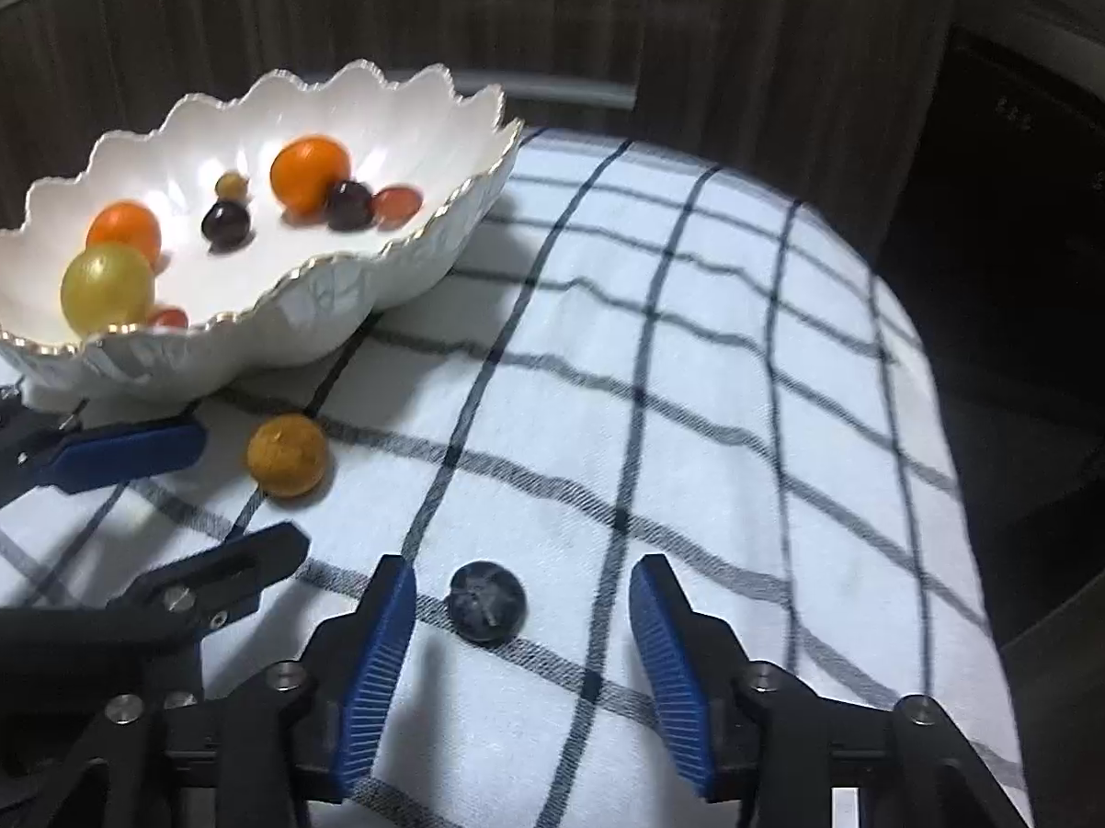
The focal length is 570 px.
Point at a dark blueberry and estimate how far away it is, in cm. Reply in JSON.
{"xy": [484, 599], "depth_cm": 14.0}
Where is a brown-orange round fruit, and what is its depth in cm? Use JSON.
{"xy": [287, 455], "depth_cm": 16.4}
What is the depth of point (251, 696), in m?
0.070
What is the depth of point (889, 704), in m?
0.119
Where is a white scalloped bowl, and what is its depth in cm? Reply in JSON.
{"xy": [329, 306], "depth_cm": 16.3}
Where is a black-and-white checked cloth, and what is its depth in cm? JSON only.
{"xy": [698, 425], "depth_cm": 19.4}
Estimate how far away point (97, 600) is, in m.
0.143
